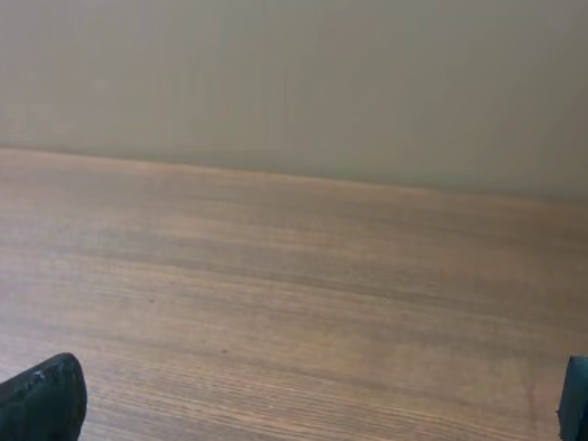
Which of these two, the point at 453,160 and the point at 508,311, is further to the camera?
the point at 453,160

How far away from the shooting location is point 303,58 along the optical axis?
0.596 metres

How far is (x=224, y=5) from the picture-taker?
0.591 meters

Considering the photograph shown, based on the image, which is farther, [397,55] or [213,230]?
[397,55]

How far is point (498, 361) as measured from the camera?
0.353 meters

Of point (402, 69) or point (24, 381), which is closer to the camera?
point (24, 381)

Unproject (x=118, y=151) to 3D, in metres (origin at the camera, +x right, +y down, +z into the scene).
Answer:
(-0.245, -0.098, 0.724)

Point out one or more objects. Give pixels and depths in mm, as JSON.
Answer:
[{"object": "plain wall", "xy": [337, 44], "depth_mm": 578}]

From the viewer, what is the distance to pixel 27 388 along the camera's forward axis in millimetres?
81

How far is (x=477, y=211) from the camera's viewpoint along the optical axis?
1.833ft

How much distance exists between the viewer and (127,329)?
15.61 inches

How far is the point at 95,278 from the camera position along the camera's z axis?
1.498 ft

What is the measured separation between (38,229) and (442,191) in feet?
1.488

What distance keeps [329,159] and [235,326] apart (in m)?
0.313

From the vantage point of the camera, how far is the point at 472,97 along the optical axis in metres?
0.568

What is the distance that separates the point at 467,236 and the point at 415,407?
0.777 feet

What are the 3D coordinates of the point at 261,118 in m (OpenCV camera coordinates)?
(-0.040, -0.131, 0.647)

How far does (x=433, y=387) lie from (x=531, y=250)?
8.64 inches
